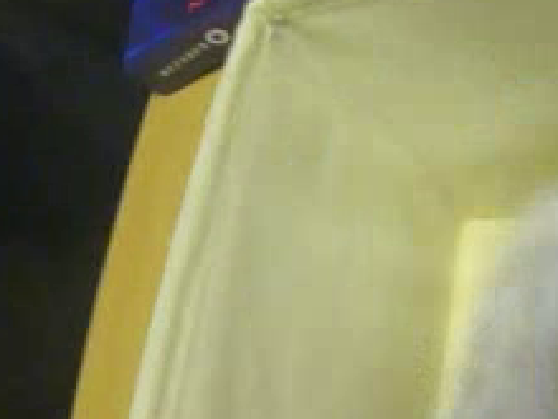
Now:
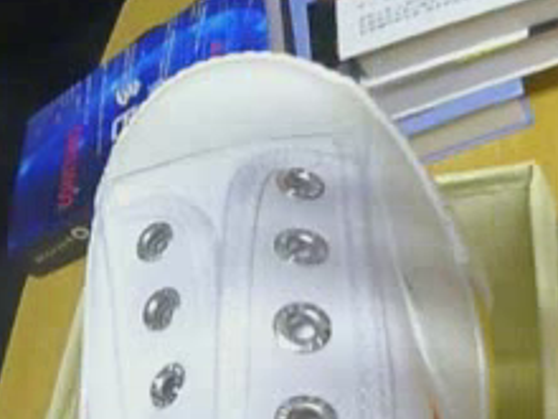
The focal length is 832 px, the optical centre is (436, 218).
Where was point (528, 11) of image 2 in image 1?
out of view
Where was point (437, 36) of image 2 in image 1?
out of view
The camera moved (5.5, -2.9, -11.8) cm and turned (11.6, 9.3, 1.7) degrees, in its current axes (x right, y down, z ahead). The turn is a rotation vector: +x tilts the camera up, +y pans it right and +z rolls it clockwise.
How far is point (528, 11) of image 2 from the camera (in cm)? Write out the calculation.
Match in image 1: out of view, so can't triangulate
Depth ≈ 44.9 cm
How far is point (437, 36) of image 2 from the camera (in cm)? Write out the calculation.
Match in image 1: out of view, so can't triangulate
Depth ≈ 46.1 cm
